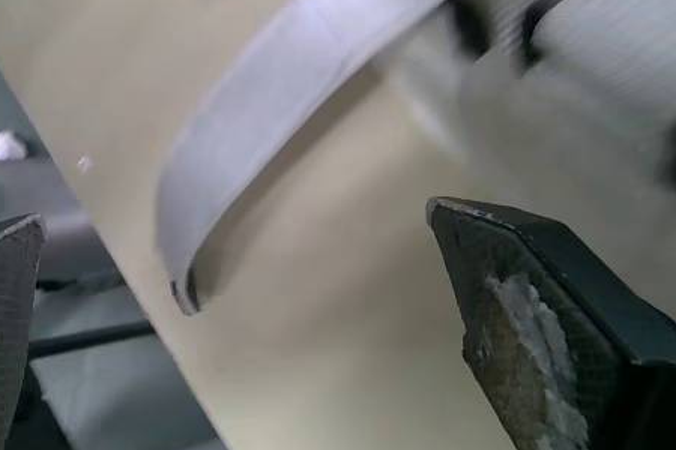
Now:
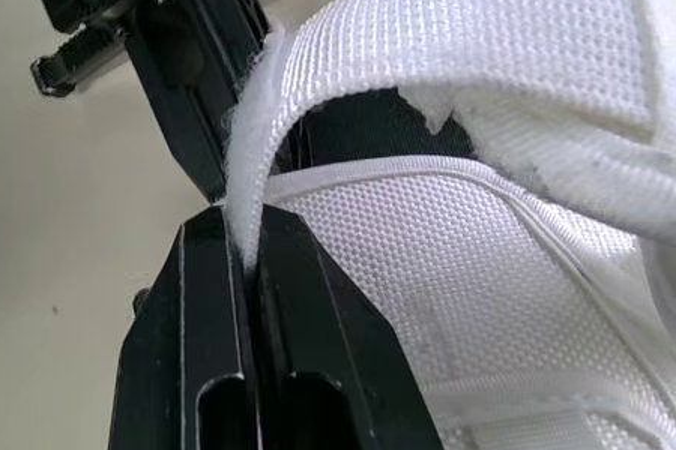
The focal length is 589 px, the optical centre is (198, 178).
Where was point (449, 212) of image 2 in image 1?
out of view
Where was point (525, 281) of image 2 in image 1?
out of view
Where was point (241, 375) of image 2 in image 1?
on the gripper
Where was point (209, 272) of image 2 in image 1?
on the gripper
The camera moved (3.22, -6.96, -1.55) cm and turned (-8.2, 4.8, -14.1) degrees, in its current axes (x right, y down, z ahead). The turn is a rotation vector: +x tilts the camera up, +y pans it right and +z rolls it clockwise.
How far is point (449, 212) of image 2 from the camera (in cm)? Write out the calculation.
In image 1: out of view, so can't triangulate
Depth ≈ 10.8 cm
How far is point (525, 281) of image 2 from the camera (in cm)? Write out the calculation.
In image 1: out of view, so can't triangulate
Depth ≈ 10.2 cm
